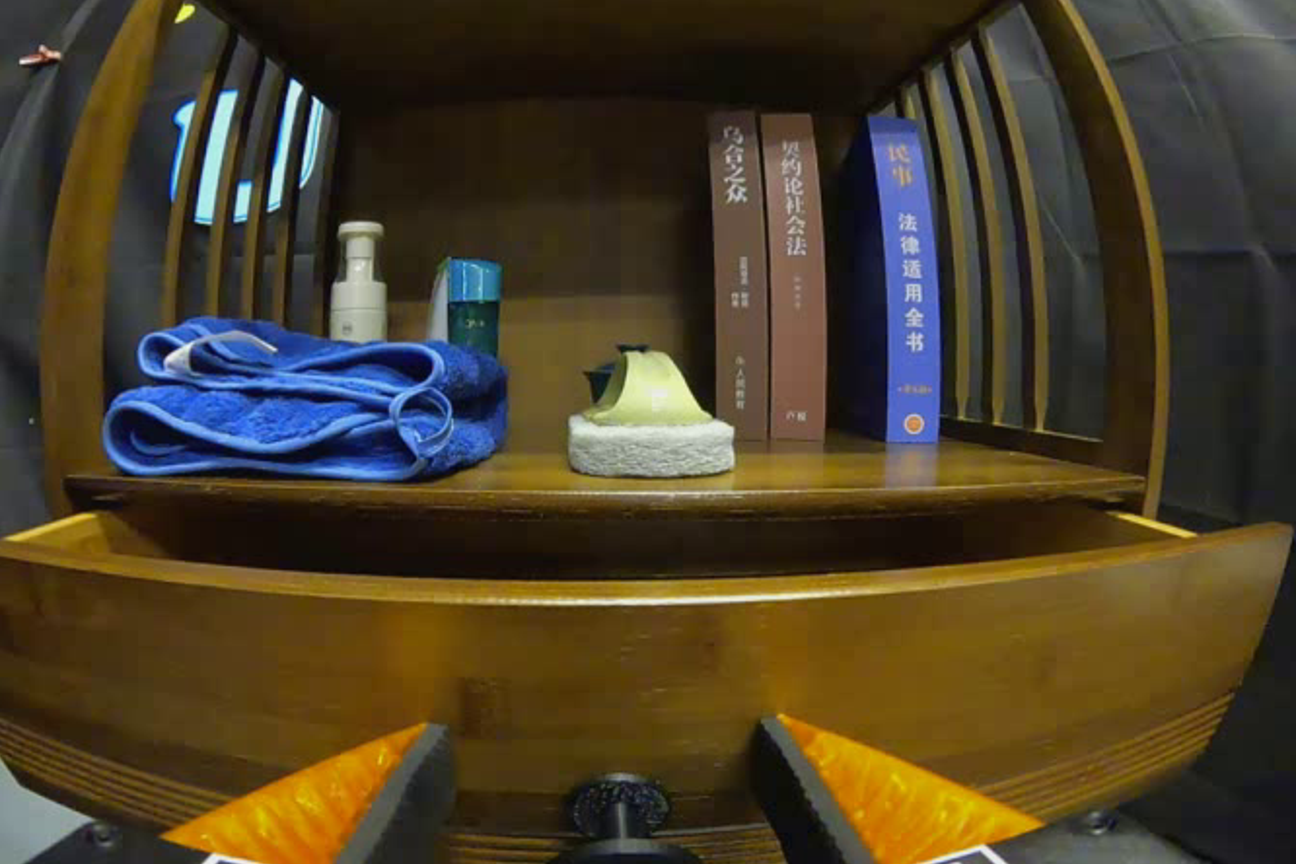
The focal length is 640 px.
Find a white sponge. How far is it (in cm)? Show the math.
Location: (650, 423)
Endpoints: (576, 412), (709, 412)
Apparent size = 709 - 576 = 133 px
Actual size ≈ 6.1 cm
Distance = focal length * actual size / apparent size = 640 * 6.1 / 133 = 29.4 cm
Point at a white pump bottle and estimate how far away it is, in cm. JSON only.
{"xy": [357, 287], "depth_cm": 44.8}
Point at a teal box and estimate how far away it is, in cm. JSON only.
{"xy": [468, 304], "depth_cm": 44.9}
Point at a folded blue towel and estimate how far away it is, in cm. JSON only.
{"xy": [308, 403], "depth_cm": 25.7}
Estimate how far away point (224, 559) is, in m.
0.27
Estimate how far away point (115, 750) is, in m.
0.14
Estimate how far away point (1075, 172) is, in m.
0.67
